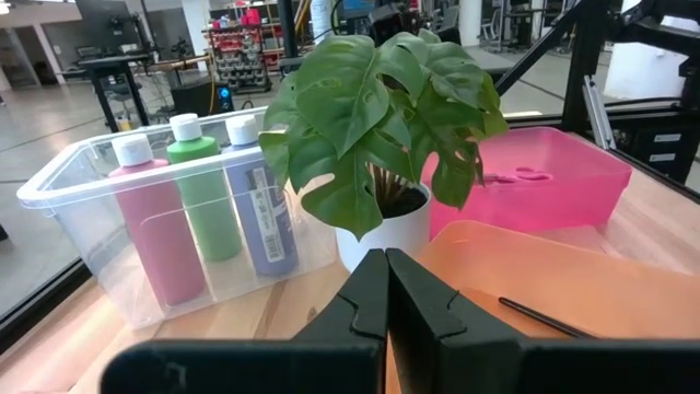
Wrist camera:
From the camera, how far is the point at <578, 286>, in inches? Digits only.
11.0
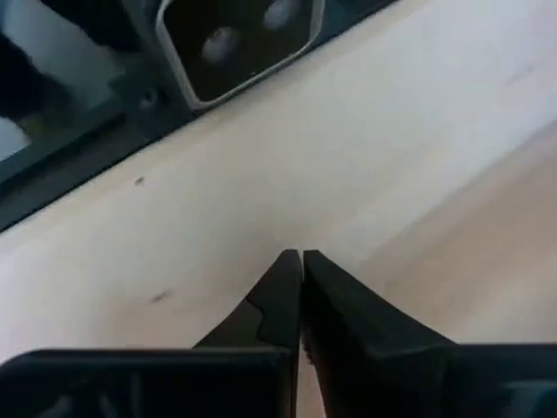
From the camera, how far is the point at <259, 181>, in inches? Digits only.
4.7
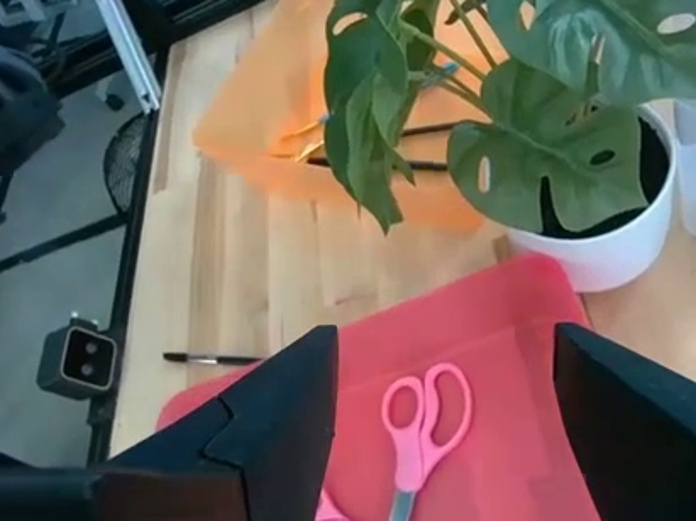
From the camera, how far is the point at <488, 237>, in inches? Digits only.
14.9
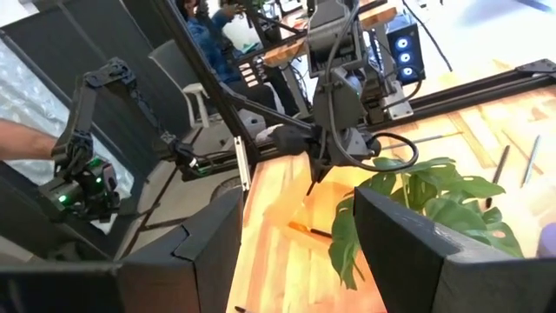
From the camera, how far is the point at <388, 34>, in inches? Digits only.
83.9
